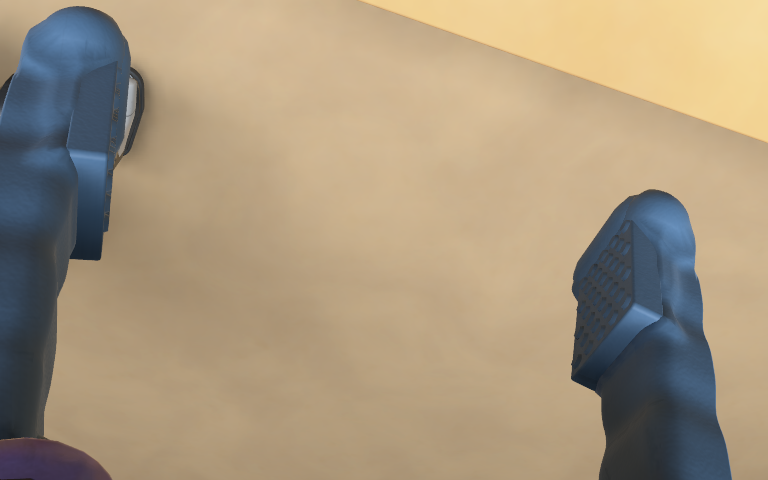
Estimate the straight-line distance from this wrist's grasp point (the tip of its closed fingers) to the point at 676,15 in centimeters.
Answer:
25.2

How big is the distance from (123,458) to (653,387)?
2.179 m

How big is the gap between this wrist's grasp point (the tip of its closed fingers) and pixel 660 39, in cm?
25.2

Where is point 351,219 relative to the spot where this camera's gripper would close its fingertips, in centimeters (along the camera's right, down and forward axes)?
(-6.9, -2.8, 124.7)

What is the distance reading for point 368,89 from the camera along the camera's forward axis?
3.901 feet

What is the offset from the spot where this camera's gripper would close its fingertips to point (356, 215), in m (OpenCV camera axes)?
(-0.058, -0.036, 1.239)

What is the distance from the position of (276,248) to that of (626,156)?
0.766 metres

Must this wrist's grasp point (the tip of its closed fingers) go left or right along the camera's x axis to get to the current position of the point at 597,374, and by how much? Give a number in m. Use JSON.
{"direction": "right", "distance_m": 0.040}

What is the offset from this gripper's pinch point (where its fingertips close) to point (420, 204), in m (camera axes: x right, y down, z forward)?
(0.079, -0.059, 1.217)

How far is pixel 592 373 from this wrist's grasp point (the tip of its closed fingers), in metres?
0.060

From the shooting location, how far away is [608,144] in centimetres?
125.1

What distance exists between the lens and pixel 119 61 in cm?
11.2

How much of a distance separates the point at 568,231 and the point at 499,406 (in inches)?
24.73

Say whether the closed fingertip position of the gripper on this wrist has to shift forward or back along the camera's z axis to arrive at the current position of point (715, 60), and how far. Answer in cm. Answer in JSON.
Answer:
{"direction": "forward", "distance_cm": 19.6}

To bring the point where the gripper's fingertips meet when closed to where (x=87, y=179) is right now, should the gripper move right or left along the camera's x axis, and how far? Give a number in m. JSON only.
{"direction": "left", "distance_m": 0.042}

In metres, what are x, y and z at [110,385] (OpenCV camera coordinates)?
(-0.755, 0.402, 1.763)

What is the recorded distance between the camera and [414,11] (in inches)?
12.54

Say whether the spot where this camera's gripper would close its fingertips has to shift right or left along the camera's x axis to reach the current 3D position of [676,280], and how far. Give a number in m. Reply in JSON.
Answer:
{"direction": "right", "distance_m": 0.055}

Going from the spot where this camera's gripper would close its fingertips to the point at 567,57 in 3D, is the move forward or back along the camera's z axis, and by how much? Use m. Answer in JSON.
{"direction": "forward", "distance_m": 0.197}

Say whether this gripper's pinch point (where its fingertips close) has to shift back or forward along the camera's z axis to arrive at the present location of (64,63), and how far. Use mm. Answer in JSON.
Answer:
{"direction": "back", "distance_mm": 31}
